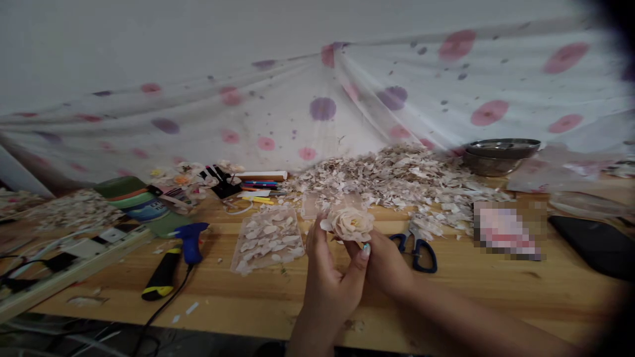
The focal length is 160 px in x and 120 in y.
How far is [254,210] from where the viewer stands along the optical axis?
51.1cm

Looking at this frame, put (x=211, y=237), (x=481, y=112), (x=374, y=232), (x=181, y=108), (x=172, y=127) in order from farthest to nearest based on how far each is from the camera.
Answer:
(x=172, y=127) > (x=181, y=108) > (x=481, y=112) > (x=211, y=237) > (x=374, y=232)

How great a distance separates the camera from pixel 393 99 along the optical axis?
0.489m

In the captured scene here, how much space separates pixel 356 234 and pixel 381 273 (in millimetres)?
77

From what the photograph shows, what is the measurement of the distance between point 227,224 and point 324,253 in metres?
0.416

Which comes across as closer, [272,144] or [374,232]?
[374,232]

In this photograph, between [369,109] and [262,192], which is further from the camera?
[262,192]

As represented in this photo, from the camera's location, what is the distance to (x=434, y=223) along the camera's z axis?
362mm

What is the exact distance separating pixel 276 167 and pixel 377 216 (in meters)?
0.509

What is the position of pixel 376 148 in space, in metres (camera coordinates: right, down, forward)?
(0.223, -0.161, 0.605)

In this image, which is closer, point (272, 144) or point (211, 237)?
point (211, 237)

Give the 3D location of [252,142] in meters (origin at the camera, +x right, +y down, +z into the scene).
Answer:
(-0.280, -0.202, 0.644)

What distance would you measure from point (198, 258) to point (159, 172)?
29.9cm

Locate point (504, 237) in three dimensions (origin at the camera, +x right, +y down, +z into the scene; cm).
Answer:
(36.9, 15.5, 31.0)

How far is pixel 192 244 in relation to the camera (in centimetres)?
35.7

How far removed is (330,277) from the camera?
164 millimetres

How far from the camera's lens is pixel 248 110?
1.816 feet

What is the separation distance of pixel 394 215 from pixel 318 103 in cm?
51.8

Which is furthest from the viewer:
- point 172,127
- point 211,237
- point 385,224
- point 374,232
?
point 172,127

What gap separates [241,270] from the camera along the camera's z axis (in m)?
0.316

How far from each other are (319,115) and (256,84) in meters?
0.230

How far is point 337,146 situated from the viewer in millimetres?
616

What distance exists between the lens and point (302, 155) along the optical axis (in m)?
0.659
